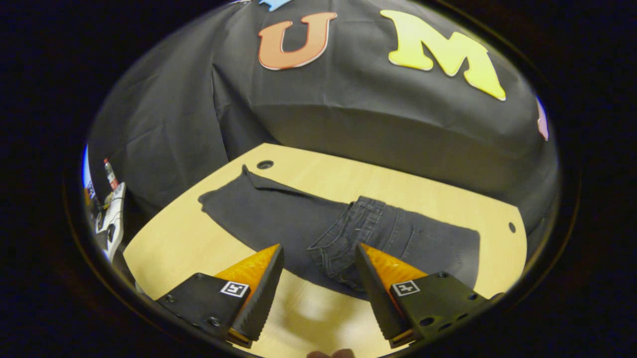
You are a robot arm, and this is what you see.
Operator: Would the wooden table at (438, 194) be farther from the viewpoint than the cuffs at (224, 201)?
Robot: Yes
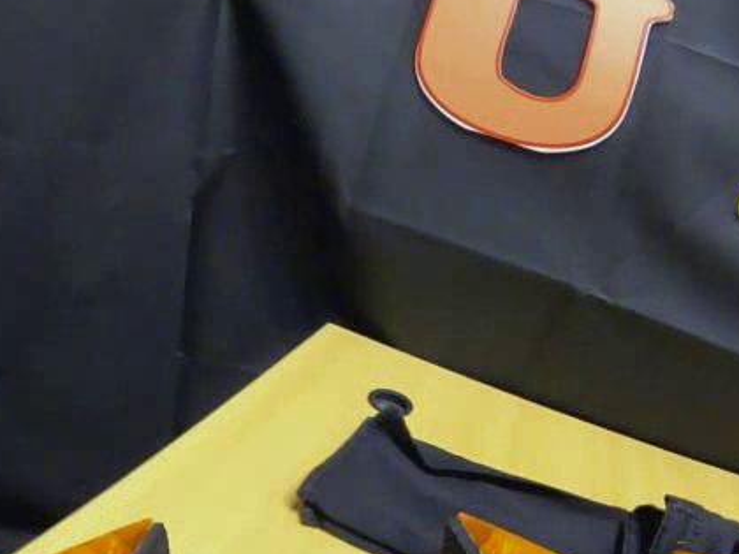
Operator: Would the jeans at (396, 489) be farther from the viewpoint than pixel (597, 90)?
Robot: No
